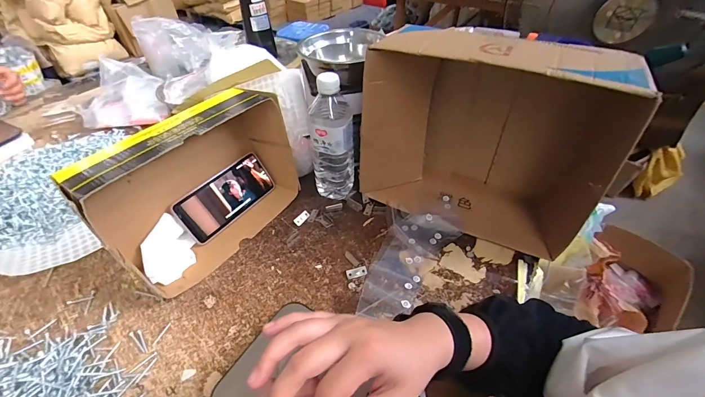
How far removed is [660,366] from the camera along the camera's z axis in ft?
0.77

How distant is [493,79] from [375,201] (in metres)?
0.26

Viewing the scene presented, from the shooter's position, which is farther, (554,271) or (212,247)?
(554,271)

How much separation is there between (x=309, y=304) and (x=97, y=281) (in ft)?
1.04

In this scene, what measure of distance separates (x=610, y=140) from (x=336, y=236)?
37.7cm

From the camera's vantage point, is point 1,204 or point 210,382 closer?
point 210,382

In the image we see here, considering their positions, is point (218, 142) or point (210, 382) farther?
point (218, 142)

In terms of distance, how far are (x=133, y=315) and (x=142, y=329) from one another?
2.8 centimetres

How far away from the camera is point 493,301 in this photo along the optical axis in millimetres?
349

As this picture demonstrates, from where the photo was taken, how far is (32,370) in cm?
36.9

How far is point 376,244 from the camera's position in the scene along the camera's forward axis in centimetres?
51.4

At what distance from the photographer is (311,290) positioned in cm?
45.9

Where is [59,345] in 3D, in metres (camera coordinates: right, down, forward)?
(-0.362, 0.181, 0.402)

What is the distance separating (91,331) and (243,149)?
0.33 meters

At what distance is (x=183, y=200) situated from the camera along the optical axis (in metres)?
0.49

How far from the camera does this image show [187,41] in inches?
33.42

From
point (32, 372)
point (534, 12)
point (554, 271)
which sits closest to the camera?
point (32, 372)

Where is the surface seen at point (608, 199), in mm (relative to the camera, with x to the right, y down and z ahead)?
(1468, 5, 1866)

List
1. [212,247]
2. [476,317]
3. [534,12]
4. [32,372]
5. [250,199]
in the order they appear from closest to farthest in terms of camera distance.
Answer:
[476,317]
[32,372]
[212,247]
[250,199]
[534,12]

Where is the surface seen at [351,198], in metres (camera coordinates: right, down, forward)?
(-0.003, 0.001, 0.584)

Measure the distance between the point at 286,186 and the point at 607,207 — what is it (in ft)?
2.19

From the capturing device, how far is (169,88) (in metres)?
0.78

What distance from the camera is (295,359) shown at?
22.1 centimetres
